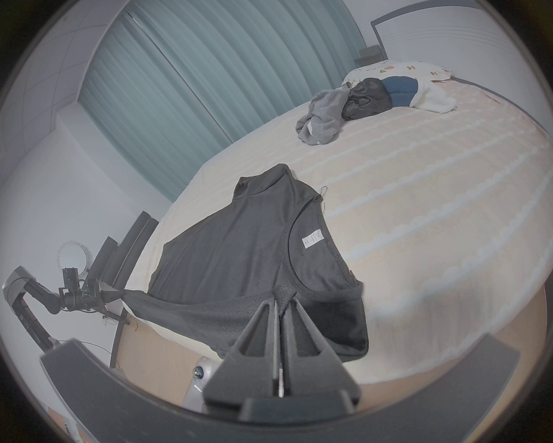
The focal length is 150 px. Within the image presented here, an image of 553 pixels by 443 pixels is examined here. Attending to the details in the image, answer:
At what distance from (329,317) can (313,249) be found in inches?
3.79

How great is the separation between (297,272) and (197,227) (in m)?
0.40

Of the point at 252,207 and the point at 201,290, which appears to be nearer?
the point at 201,290

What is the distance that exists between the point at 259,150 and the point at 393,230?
0.64m

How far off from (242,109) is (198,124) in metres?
0.52

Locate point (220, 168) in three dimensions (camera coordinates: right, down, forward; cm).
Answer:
(-34.6, -32.8, 86.3)

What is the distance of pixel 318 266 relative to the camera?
18.8cm

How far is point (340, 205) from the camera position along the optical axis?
0.23 meters

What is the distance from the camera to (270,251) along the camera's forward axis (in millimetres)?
244

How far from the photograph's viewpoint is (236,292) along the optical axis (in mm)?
226

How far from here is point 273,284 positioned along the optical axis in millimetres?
202

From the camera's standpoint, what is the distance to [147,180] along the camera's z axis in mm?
1872

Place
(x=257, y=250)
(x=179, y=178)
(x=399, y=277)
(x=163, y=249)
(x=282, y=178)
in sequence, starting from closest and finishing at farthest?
1. (x=399, y=277)
2. (x=257, y=250)
3. (x=282, y=178)
4. (x=163, y=249)
5. (x=179, y=178)

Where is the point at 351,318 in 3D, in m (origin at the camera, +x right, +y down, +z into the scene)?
(0.072, 0.093, 0.119)

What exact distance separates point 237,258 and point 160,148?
2162 millimetres

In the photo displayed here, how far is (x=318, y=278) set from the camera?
0.18 m

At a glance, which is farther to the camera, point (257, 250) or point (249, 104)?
point (249, 104)

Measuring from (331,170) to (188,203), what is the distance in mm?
776

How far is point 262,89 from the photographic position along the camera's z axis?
1.11 meters

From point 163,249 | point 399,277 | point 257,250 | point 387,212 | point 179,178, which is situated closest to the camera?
point 399,277

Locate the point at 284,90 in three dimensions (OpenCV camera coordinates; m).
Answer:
(0.078, -1.215, 1.115)

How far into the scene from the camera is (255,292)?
209 mm

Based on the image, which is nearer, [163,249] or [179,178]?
[163,249]
